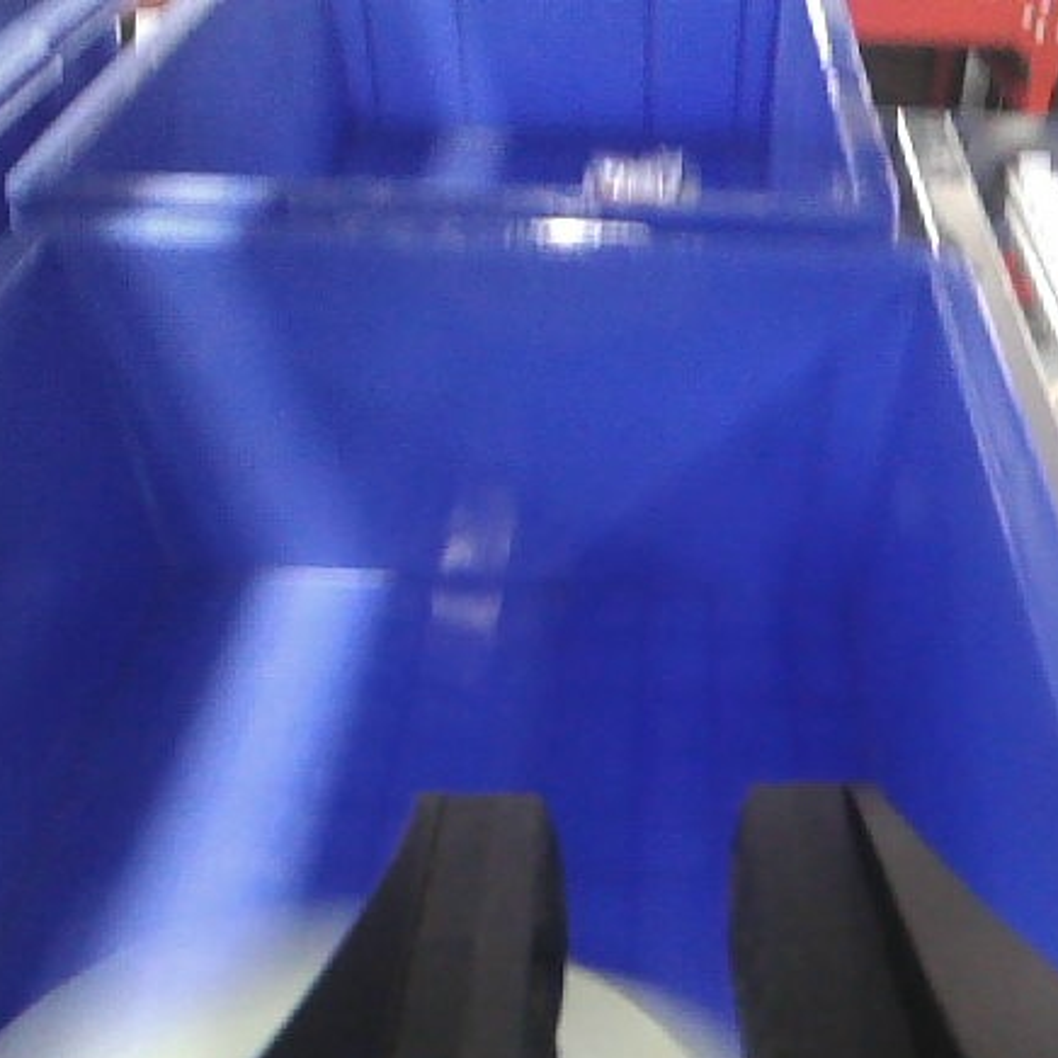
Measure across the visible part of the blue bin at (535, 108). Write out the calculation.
Physical size ≈ 34.6 cm
Opposite edges: (90, 97), (871, 118)
Apparent size = √((871 - 90)² + (118 - 97)²) = 781 px
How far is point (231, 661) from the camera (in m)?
0.522
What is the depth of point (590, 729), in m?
0.497
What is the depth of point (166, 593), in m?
0.538
